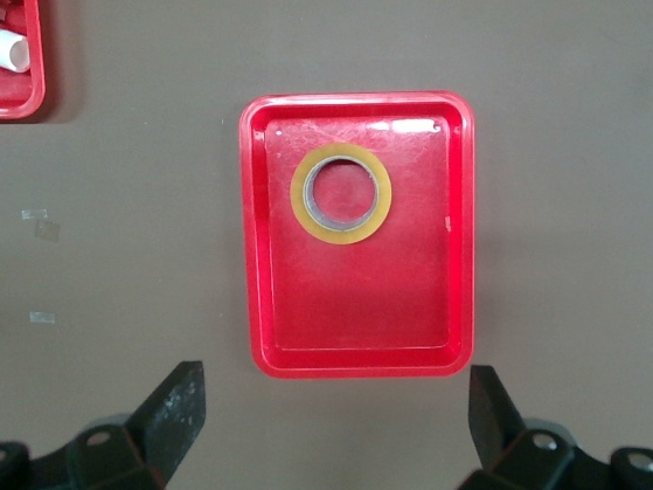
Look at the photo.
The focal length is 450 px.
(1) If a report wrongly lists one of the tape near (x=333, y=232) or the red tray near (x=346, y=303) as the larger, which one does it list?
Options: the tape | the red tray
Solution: the tape
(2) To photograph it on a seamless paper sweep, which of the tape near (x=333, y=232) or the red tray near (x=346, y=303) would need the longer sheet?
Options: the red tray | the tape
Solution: the red tray
